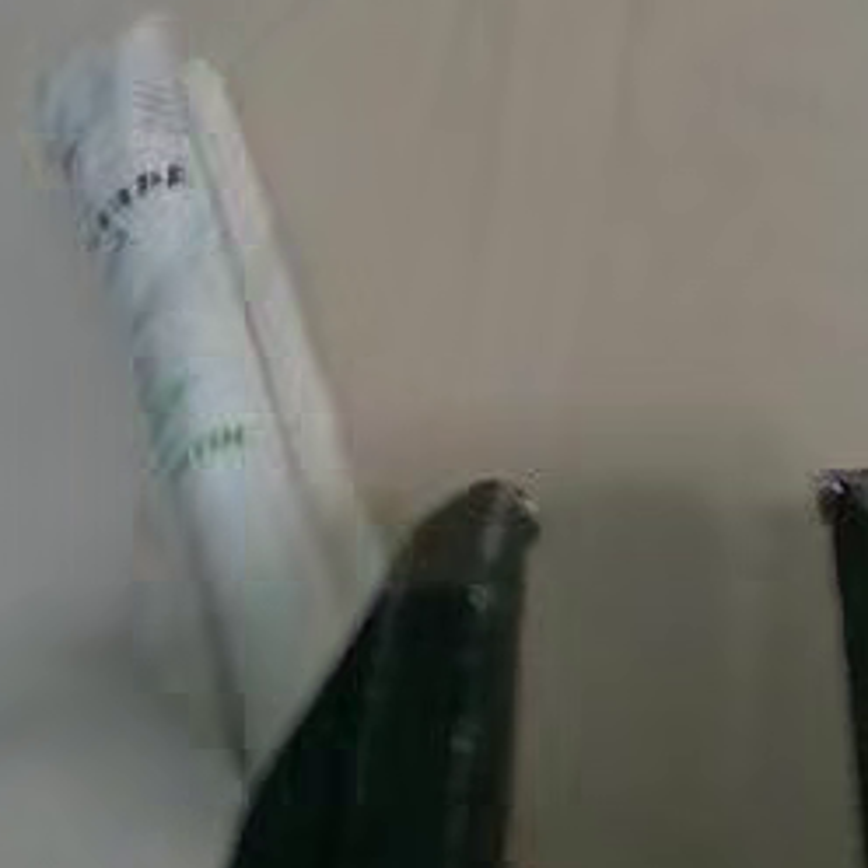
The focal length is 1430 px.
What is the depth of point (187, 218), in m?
0.156
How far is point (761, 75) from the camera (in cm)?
14.7
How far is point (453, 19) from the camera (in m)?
0.170
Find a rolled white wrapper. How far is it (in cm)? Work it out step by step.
Position in the image: (183, 306)
Edges: (144, 415), (318, 361)
Apparent size = sqrt((318 - 144)^2 + (415 - 361)^2) = 182 px
Physical size ≈ 1.8 cm
Depth = focal length * physical size / apparent size = 1430 * 1.8 / 182 = 14.1 cm
